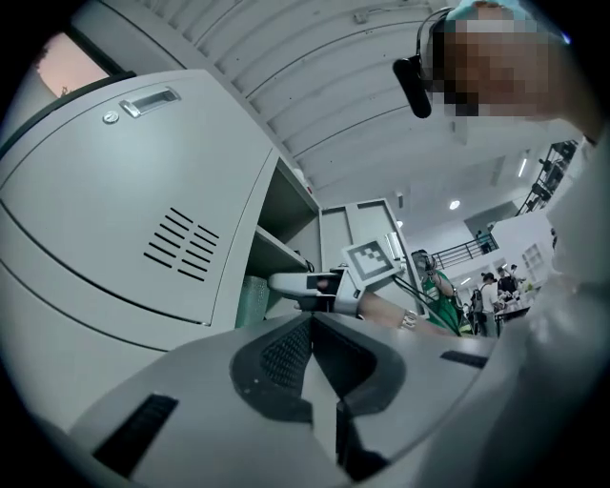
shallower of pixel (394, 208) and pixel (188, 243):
pixel (188, 243)
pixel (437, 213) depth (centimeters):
437.5
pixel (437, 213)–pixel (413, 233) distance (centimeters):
137.9
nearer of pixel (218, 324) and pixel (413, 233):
pixel (218, 324)
